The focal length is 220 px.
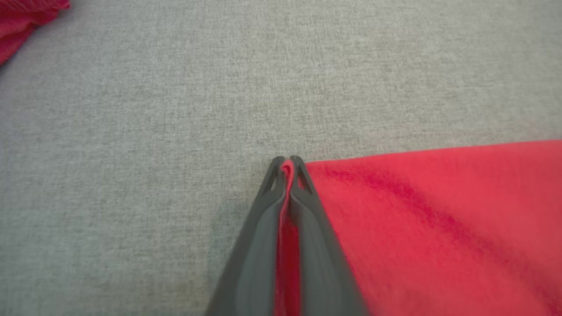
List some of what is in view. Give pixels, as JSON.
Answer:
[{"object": "red cloth", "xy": [27, 17]}]

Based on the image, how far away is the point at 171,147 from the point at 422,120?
0.415 ft

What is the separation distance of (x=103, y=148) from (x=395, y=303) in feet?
0.49

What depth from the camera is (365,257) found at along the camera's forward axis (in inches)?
3.44

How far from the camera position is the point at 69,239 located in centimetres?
9.2

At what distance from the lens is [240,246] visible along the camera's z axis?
0.06m

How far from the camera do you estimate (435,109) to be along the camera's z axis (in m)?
0.11

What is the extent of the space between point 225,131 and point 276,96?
1.26 inches

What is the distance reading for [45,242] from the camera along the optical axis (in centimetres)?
9.1

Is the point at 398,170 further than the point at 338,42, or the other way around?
the point at 338,42

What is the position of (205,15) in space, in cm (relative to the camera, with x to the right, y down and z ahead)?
(-4.6, -8.3, 13.0)

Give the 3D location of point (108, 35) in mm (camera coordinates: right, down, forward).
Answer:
(-105, -70, 125)

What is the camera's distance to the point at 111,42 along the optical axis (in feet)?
0.41

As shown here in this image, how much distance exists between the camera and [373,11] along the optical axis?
13.2 cm

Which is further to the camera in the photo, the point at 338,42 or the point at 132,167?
the point at 338,42

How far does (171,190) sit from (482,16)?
0.22m

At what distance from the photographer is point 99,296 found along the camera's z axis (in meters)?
0.09
